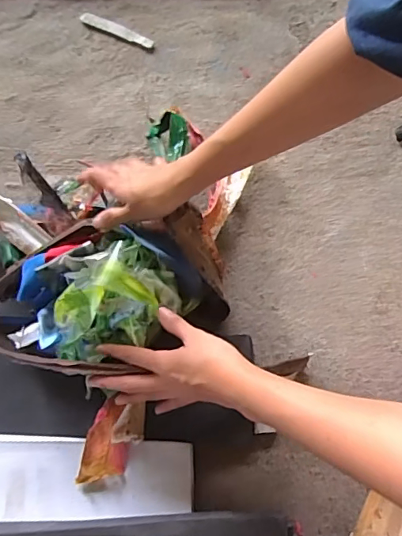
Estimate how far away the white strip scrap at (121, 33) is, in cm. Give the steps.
Edges: (80, 15), (155, 46)
Physical size ≈ 11.6 cm
Size in the image = √((155 - 80)² + (46 - 15)²) = 81 px
Focal length ≈ 460 px
Distance from the camera = focal length × physical size / size in the image = 460 × 11.6 / 81 = 65.9 cm
